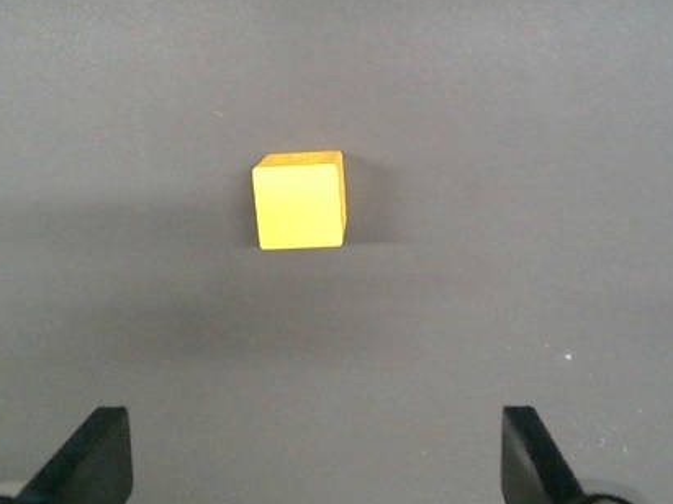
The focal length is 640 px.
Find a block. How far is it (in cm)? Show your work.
Location: (298, 187)
Endpoints: (256, 204), (344, 197)
Size in pixels = √((344 - 256)² + (204 - 197)²) = 88 px
Actual size ≈ 5.0 cm
Depth = focal length · actual size / size in pixels = 640 · 5.0 / 88 = 36.4 cm
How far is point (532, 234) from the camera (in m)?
0.414
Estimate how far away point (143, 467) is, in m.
0.464
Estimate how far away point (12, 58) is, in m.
0.403
